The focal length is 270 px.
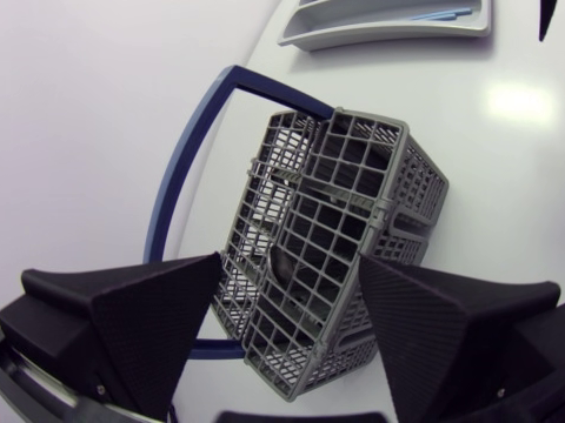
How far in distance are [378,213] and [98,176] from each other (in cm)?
63.2

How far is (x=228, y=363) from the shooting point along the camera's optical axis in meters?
0.436

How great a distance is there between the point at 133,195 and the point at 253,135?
0.346 metres

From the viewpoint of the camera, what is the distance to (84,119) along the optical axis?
46.1 centimetres

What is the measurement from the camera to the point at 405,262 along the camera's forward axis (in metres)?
0.203

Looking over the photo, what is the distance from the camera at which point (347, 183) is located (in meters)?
0.176

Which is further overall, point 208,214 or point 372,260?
point 208,214

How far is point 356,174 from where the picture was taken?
175 millimetres

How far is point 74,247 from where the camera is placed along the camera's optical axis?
1.737 ft

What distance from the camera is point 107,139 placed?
51.3 centimetres

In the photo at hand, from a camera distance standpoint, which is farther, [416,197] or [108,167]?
[108,167]

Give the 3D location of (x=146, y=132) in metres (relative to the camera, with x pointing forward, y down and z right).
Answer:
(0.564, -0.184, -0.331)

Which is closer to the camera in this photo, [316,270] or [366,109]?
[316,270]

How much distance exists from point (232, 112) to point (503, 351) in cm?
66.1

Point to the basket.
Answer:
(330, 229)

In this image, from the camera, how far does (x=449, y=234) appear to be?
0.213 m

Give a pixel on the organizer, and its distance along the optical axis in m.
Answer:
(389, 25), 0.244 m

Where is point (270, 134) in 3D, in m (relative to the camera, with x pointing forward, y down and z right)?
(0.248, -0.073, -0.012)

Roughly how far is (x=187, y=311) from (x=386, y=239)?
13.7 cm
